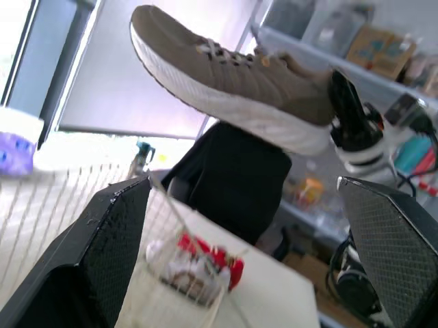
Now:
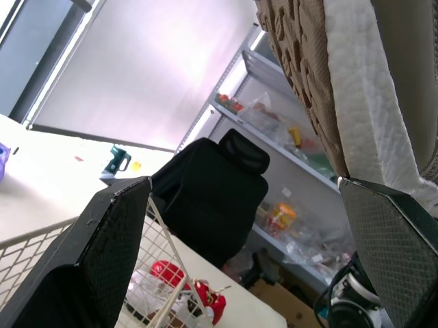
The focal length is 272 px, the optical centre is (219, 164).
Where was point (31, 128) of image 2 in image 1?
[58, 129]
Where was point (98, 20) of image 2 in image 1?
[102, 19]
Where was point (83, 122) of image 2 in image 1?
[104, 119]
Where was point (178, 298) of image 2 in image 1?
[196, 260]
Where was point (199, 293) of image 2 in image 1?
[217, 256]
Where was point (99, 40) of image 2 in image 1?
[107, 38]
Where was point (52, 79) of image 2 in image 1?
[69, 81]
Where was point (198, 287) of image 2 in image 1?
[216, 251]
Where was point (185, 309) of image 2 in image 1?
[202, 269]
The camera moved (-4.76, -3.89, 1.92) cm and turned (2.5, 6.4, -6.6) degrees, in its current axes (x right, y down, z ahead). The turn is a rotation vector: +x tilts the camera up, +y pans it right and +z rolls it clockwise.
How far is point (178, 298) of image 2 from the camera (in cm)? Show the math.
Match in image 1: (196, 260)
Lens distortion: small
With the camera's turn undone = (196, 260) rotated by (-2.5, -6.4, 6.6) degrees = (152, 270)
Shift in y = 270 − 298 = -28 px
Pixels from centre = 270 − 164 = 106 px
Depth = (focal length × move down − pixels from centre × move ahead) ÷ shift = (272 × (-3.89) − 106 × 1.92) ÷ (-28) = (-1058.08 − 203.52) ÷ (-28) = -1261.6 ÷ (-28) = 45.1 cm
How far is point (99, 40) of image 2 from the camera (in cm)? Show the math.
Match in image 1: (107, 38)
Lens distortion: small
With the camera's turn undone = (107, 38) rotated by (-2.5, -6.4, 6.6) degrees = (88, 32)
Shift in x = 88 − 99 = -11 px
Pixels from centre = 88 − 219 = -131 px
Depth = (focal length × move right − pixels from centre × move ahead) ÷ shift = (272 × (-4.76) − (-131) × 1.92) ÷ (-11) = (-1294.72 − (-251.52)) ÷ (-11) = -1043.2 ÷ (-11) = 94.8 cm
